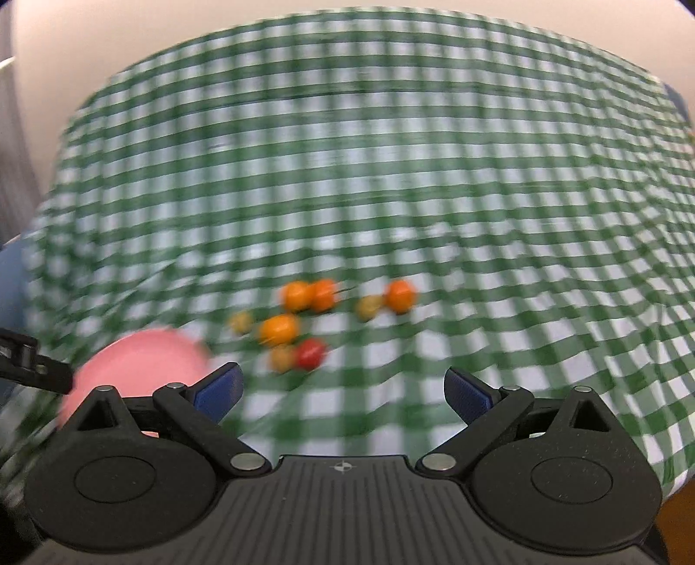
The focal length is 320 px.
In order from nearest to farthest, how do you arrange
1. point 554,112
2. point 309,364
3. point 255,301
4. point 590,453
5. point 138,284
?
point 590,453, point 309,364, point 255,301, point 138,284, point 554,112

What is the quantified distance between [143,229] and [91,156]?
221 millimetres

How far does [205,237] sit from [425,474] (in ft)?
1.87

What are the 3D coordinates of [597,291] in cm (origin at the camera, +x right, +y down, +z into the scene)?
(35.5, 0.0, 35.7)

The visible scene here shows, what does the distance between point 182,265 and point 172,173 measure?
0.19 metres

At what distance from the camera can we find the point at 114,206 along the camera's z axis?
498 mm

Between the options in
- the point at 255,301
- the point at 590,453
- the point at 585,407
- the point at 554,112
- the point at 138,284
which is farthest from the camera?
the point at 554,112

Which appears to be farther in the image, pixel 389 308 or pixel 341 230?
pixel 341 230

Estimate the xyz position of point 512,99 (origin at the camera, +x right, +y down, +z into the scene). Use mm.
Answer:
(346, -399, 523)

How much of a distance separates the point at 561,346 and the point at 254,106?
621 mm

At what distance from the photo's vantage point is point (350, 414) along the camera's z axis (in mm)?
277

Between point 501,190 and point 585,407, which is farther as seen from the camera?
point 501,190

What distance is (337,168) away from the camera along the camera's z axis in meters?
0.55

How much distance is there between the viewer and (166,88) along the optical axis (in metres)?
0.49

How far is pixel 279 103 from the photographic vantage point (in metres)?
0.53

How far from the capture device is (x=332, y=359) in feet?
1.10

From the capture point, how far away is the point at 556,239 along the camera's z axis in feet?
1.48

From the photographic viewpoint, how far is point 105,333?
38.0 centimetres

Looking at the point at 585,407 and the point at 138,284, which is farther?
the point at 138,284

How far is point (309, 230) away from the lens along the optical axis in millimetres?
531

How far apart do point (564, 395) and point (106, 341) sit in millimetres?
567

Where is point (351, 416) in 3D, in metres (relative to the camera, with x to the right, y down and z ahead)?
(0.005, 0.111, 0.275)

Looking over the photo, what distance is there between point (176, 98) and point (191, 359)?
20.38 inches
